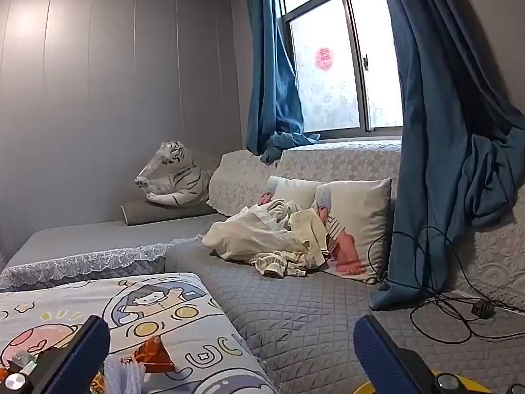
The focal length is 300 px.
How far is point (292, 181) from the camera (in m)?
1.472
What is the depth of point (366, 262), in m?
0.981
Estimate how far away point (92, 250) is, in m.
1.521
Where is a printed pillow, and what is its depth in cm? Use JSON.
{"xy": [352, 210], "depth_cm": 106.1}
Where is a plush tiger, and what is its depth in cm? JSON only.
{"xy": [171, 180], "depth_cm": 233.6}
